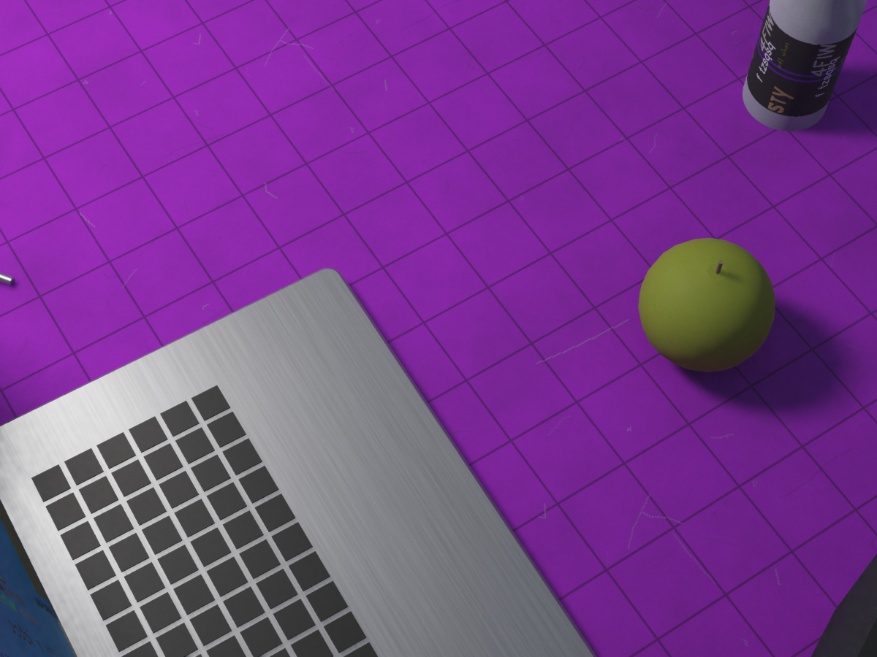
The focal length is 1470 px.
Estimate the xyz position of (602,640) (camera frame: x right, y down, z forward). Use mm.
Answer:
(85, 162, 762)

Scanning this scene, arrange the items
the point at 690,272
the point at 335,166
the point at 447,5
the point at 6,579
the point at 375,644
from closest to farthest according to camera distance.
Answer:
the point at 6,579, the point at 375,644, the point at 690,272, the point at 335,166, the point at 447,5

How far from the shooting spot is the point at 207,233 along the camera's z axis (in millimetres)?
884

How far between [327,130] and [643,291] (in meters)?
0.237

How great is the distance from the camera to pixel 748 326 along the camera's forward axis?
793 mm

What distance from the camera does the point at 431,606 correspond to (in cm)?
75.7

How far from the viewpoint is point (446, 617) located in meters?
0.754

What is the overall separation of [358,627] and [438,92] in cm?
36.1

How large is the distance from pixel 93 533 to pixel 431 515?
17.8cm

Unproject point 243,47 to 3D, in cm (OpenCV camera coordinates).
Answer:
(-12.7, -18.3, 95.7)

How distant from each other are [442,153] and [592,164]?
0.093 m

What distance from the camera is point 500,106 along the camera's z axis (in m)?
0.936

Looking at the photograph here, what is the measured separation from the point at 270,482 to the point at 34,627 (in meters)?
0.155

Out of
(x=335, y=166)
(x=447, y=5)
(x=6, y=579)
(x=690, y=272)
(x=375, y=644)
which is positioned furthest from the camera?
(x=447, y=5)

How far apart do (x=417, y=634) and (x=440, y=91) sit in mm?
363

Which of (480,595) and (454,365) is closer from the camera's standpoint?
(480,595)

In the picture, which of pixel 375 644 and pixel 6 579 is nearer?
pixel 6 579

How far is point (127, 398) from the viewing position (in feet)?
2.672

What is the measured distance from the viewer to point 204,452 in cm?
79.8

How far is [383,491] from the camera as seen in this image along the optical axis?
0.789 metres

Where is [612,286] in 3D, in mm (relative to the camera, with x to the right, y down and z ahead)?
(103, -25, 870)

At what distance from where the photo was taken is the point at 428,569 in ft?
2.516
